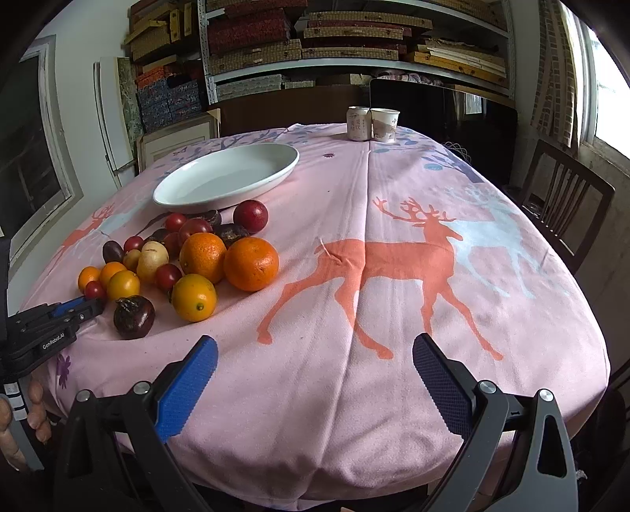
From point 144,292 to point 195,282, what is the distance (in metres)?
0.090

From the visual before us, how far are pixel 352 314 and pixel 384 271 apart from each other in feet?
0.182

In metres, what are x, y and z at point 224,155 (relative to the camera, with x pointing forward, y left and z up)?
(0.444, 0.194, 0.237)

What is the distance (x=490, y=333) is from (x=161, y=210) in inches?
18.23

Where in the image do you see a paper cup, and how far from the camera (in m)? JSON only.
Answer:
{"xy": [384, 124], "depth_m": 0.500}

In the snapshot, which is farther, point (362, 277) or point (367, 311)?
point (362, 277)

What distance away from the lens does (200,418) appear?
10.7 cm

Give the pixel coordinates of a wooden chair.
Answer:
[566, 212]

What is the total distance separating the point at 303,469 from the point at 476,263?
0.223m

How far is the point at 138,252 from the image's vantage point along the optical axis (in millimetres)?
223

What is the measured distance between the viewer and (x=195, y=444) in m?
0.094

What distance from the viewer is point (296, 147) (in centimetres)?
53.0

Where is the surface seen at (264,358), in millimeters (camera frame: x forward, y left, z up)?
(141, 32, -56)

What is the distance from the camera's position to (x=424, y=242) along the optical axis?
23.0 cm

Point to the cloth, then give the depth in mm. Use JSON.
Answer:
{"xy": [433, 276], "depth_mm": 194}

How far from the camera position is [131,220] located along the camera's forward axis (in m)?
0.335

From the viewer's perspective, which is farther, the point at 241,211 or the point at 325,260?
the point at 241,211

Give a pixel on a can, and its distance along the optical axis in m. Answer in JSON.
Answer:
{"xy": [358, 123], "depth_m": 0.520}

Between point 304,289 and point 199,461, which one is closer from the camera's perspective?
point 199,461

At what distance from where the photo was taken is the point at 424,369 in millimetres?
95

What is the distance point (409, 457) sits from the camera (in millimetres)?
88
